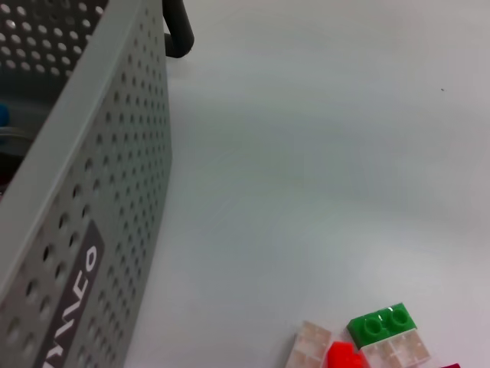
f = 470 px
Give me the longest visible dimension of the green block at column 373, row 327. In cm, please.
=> 3.1
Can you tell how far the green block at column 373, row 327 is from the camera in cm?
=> 23.7
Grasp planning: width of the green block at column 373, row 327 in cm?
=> 1.4
